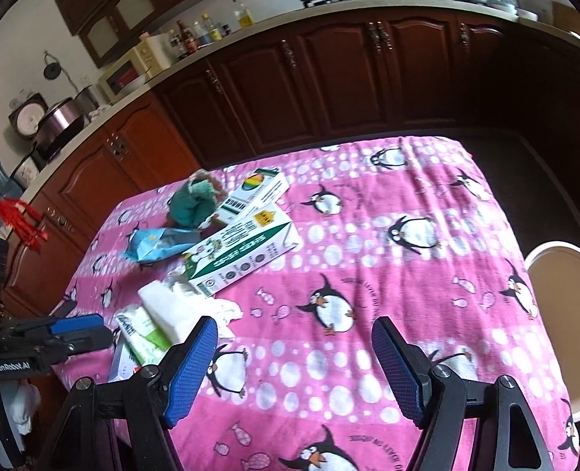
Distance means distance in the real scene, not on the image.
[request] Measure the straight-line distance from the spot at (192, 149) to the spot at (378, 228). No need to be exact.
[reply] The distance of the spot at (192, 149) from the spot at (378, 228) is about 1467 millimeters.
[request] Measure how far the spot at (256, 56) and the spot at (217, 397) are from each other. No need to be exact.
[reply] The spot at (256, 56) and the spot at (217, 397) are 1268 millimeters apart.
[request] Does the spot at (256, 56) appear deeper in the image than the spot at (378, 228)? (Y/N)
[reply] Y
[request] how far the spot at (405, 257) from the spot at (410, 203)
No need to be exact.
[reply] Measured in 3D, the distance from the spot at (405, 257) to the spot at (410, 203) is 75 millimeters.
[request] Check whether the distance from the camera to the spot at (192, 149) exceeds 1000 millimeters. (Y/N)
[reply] Y
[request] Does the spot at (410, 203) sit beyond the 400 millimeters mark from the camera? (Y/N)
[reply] N
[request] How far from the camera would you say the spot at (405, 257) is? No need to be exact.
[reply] Relative to the camera, the spot at (405, 257) sits at a depth of 217 millimeters.
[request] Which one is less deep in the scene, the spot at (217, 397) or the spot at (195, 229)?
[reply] Between the spot at (195, 229) and the spot at (217, 397), the nearer to the camera turns out to be the spot at (217, 397).
